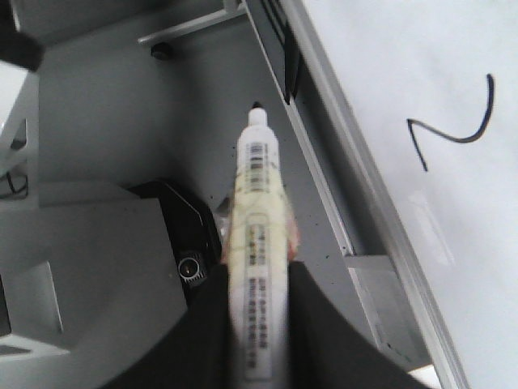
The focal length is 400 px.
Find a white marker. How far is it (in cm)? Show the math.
Pixel: (256, 186)
Opposite edges: (229, 247), (286, 247)
Apparent size = 286 - 229 = 57 px
Physical size ~ 1.5 cm
Distance from the camera = focal length * physical size / apparent size = 400 * 1.5 / 57 = 10.5 cm
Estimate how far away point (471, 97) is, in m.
0.22
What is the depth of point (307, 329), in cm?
7.9
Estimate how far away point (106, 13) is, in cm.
118.9
